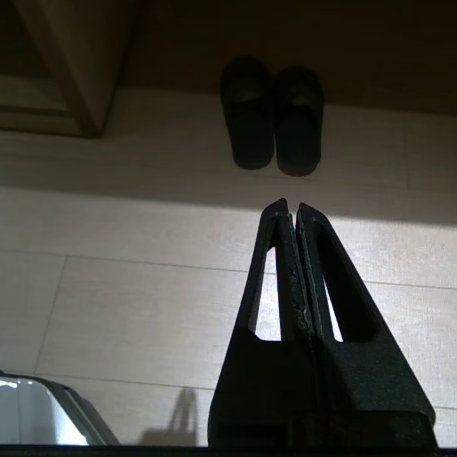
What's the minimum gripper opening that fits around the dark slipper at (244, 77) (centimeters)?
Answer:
9.2 cm
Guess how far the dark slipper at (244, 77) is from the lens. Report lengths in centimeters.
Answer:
81.6 cm
